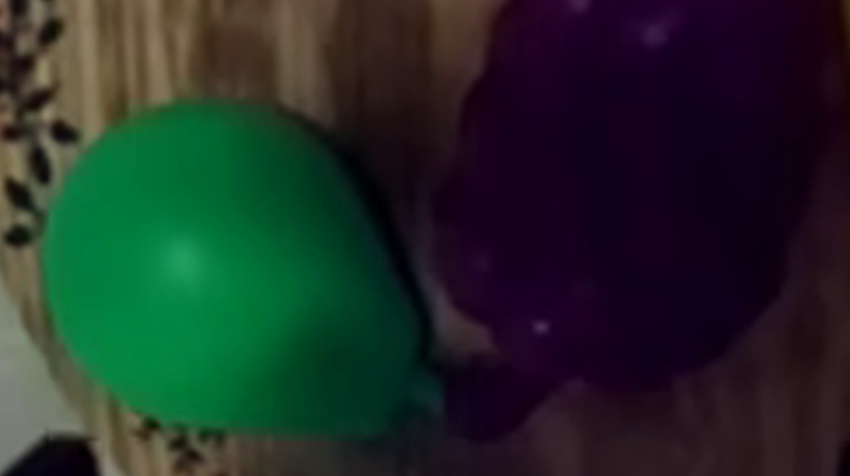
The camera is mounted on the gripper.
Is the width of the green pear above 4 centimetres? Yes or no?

Yes.

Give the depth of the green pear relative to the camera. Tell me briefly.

The depth at the green pear is 25.3 centimetres.

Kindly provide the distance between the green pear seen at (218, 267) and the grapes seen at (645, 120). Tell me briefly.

Straight-line distance, the green pear to the grapes: 8.5 centimetres.

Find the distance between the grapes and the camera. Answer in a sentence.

From the viewpoint of this photo, the grapes are 22.8 centimetres away.

